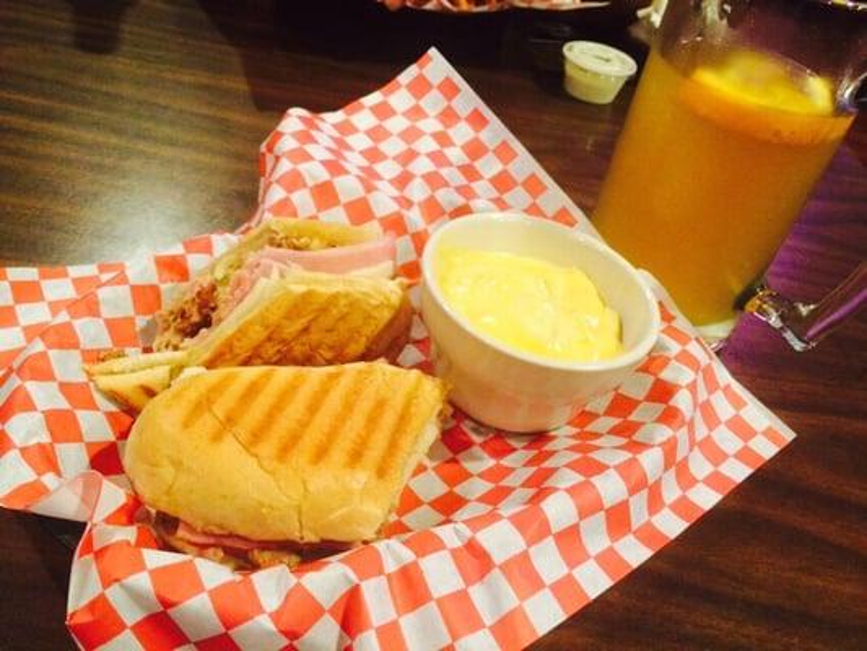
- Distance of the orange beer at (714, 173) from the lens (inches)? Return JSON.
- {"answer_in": 18.1}
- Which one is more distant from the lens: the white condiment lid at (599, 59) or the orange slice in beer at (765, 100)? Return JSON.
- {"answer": "white condiment lid"}
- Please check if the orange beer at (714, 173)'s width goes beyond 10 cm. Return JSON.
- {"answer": false}
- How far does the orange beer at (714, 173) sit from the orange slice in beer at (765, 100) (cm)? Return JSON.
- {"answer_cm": 3.7}
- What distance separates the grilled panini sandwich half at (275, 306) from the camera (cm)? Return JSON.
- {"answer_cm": 41.3}
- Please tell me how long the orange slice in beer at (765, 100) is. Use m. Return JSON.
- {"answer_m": 0.068}
